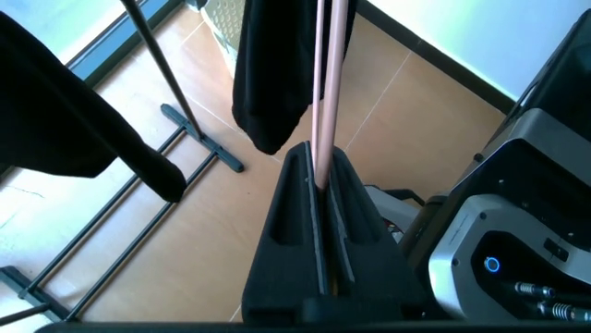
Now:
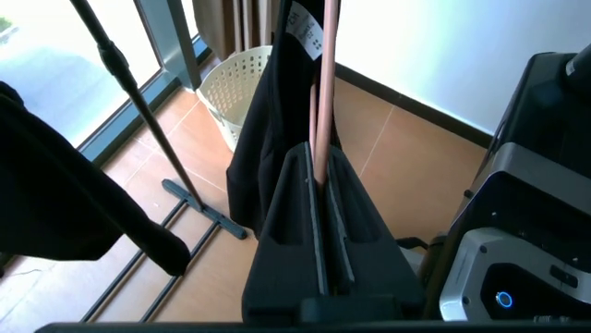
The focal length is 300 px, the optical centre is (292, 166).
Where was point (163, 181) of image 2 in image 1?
[162, 106]
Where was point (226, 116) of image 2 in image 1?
[232, 42]
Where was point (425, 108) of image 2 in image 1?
[443, 57]
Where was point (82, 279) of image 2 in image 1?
[81, 194]
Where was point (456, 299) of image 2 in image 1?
[446, 259]
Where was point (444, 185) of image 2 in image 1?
[447, 141]
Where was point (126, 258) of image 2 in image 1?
[124, 178]
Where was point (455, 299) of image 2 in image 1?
[445, 259]
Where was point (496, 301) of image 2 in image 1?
[484, 265]
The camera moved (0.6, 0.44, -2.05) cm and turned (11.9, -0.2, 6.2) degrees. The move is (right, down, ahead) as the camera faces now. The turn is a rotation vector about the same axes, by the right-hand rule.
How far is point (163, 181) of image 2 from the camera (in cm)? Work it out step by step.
Match in image 1: (162, 106)
Lens distortion: small
Without the rotation = (162, 106) rotated by (-11.9, 0.2, -6.2) degrees = (163, 183)
Parallax in y = 183 - 181 = 2 px, too small to triangulate
Depth by eye ≈ 123.6 cm
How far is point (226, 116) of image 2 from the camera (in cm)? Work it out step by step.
Match in image 1: (232, 42)
Lens distortion: small
Without the rotation = (232, 42) rotated by (-11.9, 0.2, -6.2) degrees = (227, 117)
Parallax in x = 227 - 226 = 1 px, too small to triangulate
Depth by eye ≈ 134.8 cm
